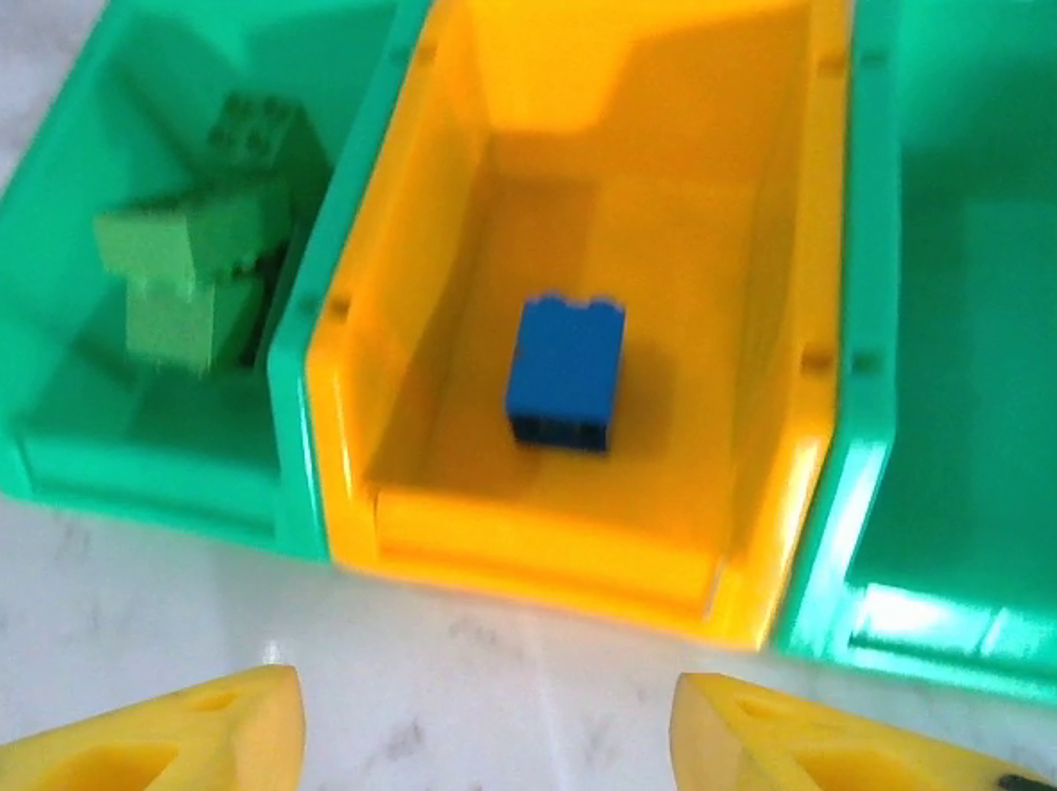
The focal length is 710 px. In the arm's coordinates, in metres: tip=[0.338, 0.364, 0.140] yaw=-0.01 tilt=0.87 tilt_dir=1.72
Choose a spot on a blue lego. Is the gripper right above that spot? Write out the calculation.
Blue lego: pixel (568, 344)
Going straight down, the gripper lands at: (565, 731)
Offset right in the picture ≈ 0.008 m
Offset up in the picture ≈ 0.106 m
Picture right, in the arm's axes = (cos(yaw), sin(yaw)) = (cos(-0.01), sin(-0.01)) = (1.000, -0.010)
Picture up, in the arm's axes = (-sin(yaw), cos(yaw)) = (0.010, 1.000)
Move = offset right × picture right + offset up × picture up = 0.008 × (1.000, -0.010) + 0.106 × (0.010, 1.000) = (0.009, 0.106) m
Goal = tip + move = (0.338, 0.364) + (0.009, 0.106) = (0.347, 0.470) m
Distance to move = √(0.009² + 0.106²) = 0.106 m
Lined up (within 0.02 m)? 0.106 ≥ 0.02, so no
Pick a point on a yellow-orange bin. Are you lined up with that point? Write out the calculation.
Yellow-orange bin: pixel (636, 153)
Going straight down, the gripper lands at: (565, 731)
Offset right in the picture ≈ 0.036 m
Offset up in the picture ≈ 0.193 m
Picture right, in the arm's axes = (cos(yaw), sin(yaw)) = (cos(-0.01), sin(-0.01)) = (1.000, -0.010)
Picture up, in the arm's axes = (-sin(yaw), cos(yaw)) = (0.010, 1.000)
Move = offset right × picture right + offset up × picture up = 0.036 × (1.000, -0.010) + 0.193 × (0.010, 1.000) = (0.038, 0.193) m
Goal = tip + move = (0.338, 0.364) + (0.038, 0.193) = (0.376, 0.557) m
Distance to move = √(0.038² + 0.193²) = 0.197 m
Lined up (within 0.02 m)? 0.197 ≥ 0.02, so no
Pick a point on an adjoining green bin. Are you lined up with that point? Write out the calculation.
Adjoining green bin: pixel (230, 428)
Going straight down, the gripper lands at: (565, 731)
Offset right in the picture ≈ -0.118 m
Offset up in the picture ≈ 0.102 m
Picture right, in the arm's axes = (cos(yaw), sin(yaw)) = (cos(-0.01), sin(-0.01)) = (1.000, -0.010)
Picture up, in the arm's axes = (-sin(yaw), cos(yaw)) = (0.010, 1.000)
Move = offset right × picture right + offset up × picture up = -0.118 × (1.000, -0.010) + 0.102 × (0.010, 1.000) = (-0.117, 0.103) m
Goal = tip + move = (0.338, 0.364) + (-0.117, 0.103) = (0.221, 0.467) m
Distance to move = √((-0.117)² + 0.103²) = 0.156 m
Lined up (within 0.02 m)? 0.156 ≥ 0.02, so no
